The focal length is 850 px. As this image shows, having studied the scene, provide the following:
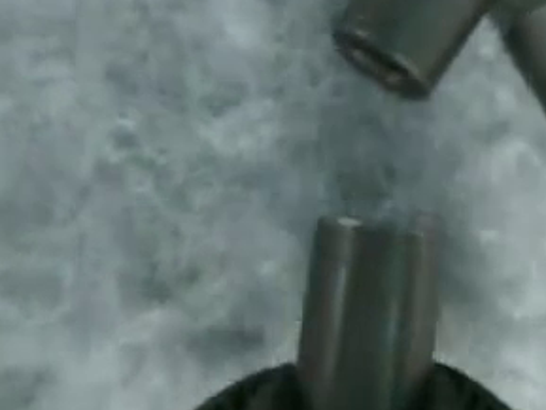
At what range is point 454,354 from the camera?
0.13 metres

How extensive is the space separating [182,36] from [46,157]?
2.7 centimetres

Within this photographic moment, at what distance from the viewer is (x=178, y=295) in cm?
13.3

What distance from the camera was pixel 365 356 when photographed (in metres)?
0.11

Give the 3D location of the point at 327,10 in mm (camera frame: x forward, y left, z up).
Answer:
(135, -9, 30)

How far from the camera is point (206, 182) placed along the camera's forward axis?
13.4 cm

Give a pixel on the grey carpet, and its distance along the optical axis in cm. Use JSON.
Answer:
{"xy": [0, 61], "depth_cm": 13.6}

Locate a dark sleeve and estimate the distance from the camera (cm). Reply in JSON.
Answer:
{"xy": [363, 325], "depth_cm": 11.4}

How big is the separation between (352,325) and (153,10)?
0.06 metres

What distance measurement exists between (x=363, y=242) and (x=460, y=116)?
0.105 feet

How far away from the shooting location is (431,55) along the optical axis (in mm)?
121

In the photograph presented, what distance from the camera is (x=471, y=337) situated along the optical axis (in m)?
0.13

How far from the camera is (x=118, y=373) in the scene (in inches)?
5.25

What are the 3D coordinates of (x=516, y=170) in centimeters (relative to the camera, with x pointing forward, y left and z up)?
(13.3, -3.9, 0.6)

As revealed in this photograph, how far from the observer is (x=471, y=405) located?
11.2cm
